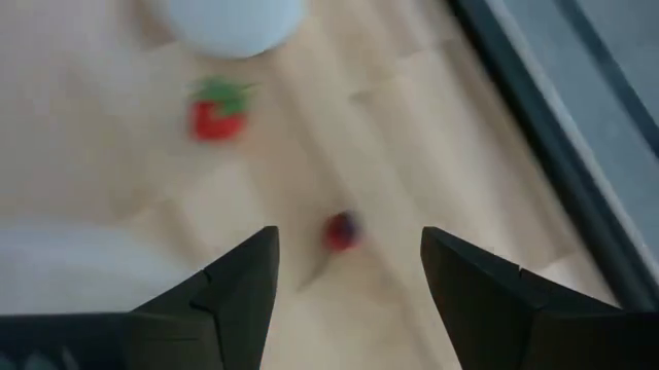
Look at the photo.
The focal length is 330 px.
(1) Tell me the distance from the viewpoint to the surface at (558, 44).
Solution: about 254mm
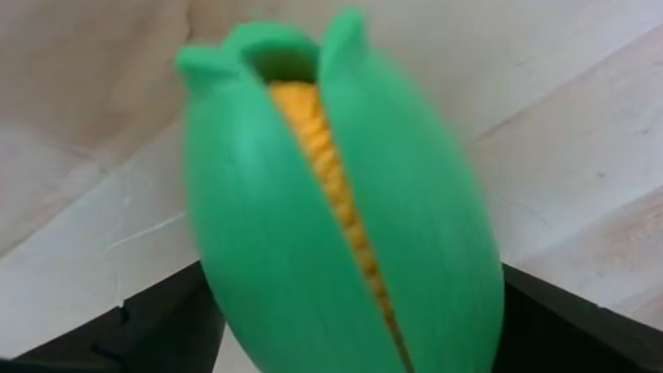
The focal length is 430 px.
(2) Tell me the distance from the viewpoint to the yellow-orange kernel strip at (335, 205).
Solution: about 74mm
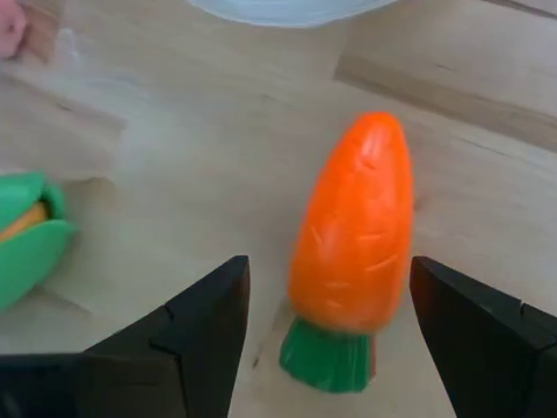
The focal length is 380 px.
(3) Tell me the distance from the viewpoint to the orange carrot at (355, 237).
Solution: about 101mm
